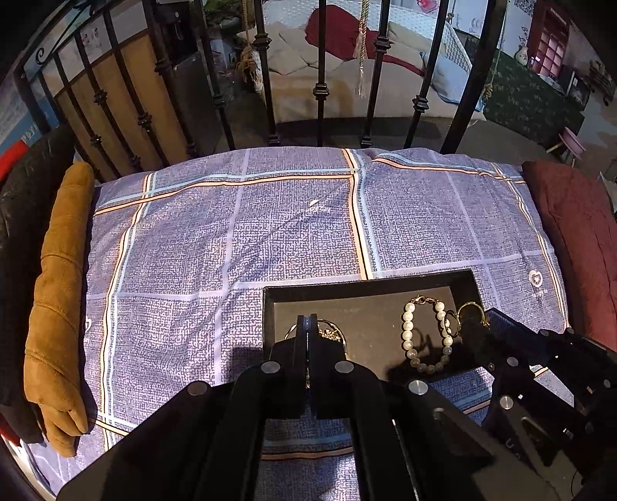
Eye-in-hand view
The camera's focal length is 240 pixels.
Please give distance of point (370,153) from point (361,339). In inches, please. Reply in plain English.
About 10.8 in apart.
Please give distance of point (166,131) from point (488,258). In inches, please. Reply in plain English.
About 29.1 in apart.
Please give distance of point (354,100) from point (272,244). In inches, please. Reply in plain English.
About 34.1 in apart.
